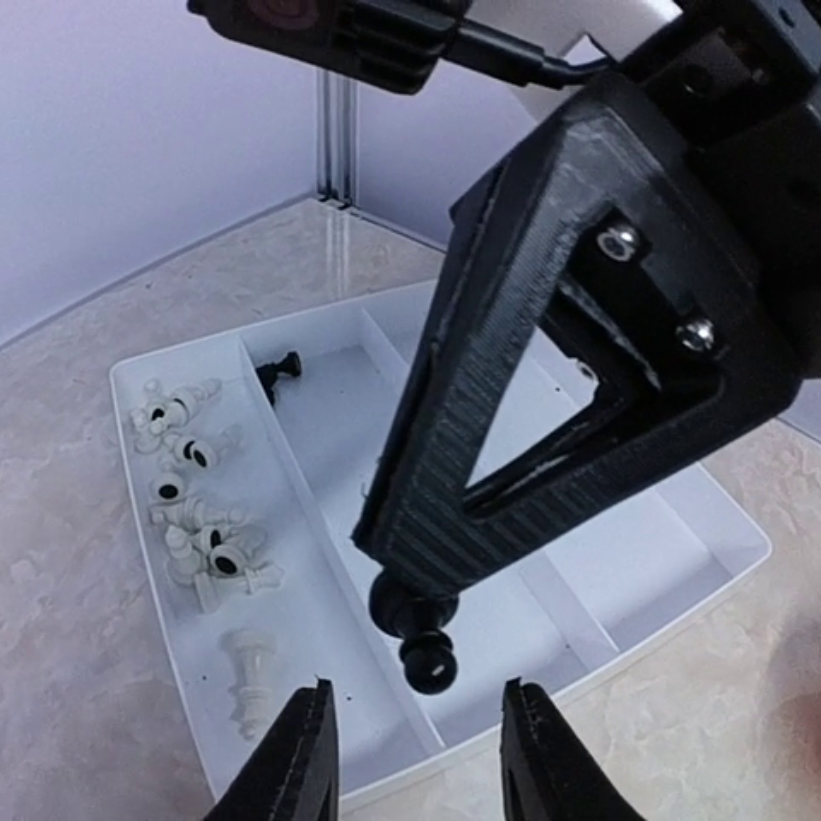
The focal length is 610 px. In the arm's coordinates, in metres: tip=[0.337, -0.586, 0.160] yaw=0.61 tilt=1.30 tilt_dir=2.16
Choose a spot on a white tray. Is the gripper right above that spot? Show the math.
White tray: pixel (661, 556)
Going straight down, the gripper lands at: (418, 710)
Gap right in the picture: about 0.138 m
Gap up in the picture: about 0.128 m
Picture right, in the arm's axes = (cos(yaw), sin(yaw)) = (cos(0.61), sin(0.61)) = (0.820, 0.573)
Picture up, in the arm's axes = (-sin(yaw), cos(yaw)) = (-0.573, 0.820)
Move = gap right * picture right + gap up * picture up = 0.138 * (0.820, 0.573) + 0.128 * (-0.573, 0.820) = (0.040, 0.184) m
New position = tip + move = (0.337, -0.586) + (0.040, 0.184) = (0.377, -0.402) m
Distance to move = sqrt(0.040^2 + 0.184^2) = 0.188 m
Lined up (within 0.02 m)? 0.188 >= 0.02, so no
